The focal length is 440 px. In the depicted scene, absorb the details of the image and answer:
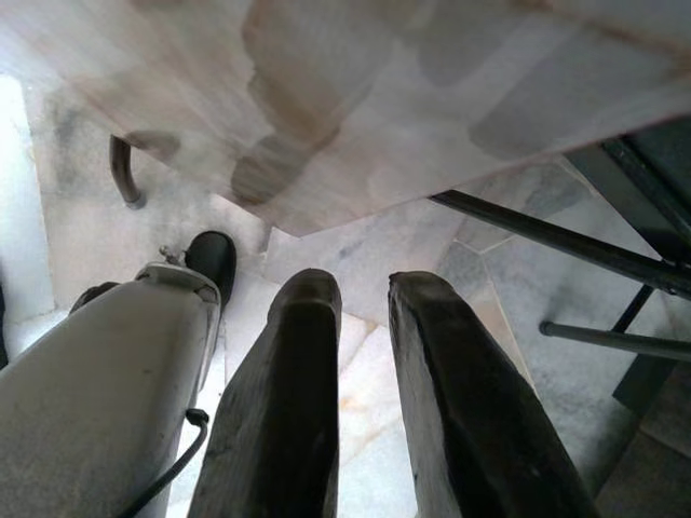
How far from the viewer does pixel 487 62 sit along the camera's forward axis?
68 mm

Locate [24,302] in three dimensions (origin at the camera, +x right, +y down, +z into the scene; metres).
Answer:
(-0.443, 0.074, 0.582)

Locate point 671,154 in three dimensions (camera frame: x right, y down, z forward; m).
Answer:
(0.190, -0.055, 0.256)

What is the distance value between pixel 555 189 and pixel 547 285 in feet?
0.519

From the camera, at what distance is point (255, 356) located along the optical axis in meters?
0.069

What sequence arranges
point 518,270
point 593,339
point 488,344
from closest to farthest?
point 488,344, point 593,339, point 518,270

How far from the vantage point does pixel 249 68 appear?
129 millimetres

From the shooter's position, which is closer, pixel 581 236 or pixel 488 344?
pixel 488 344

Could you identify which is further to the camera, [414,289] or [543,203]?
[543,203]

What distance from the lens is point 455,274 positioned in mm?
686

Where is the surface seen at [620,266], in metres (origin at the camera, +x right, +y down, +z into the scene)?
(0.195, 0.013, 0.313)

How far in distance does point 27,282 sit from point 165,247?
186 mm

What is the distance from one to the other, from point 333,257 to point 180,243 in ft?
0.720

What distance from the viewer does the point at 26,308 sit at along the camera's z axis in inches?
22.97

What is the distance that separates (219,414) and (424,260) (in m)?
0.624

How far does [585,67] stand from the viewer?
60 millimetres

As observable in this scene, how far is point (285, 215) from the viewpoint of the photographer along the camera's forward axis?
0.279 m

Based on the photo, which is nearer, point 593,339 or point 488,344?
point 488,344

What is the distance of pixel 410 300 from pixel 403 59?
0.044 meters

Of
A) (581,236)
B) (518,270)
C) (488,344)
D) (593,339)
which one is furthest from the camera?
(518,270)

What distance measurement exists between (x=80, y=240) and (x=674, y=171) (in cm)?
65.4

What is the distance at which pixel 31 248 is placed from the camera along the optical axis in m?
0.577

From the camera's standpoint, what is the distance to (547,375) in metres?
0.733
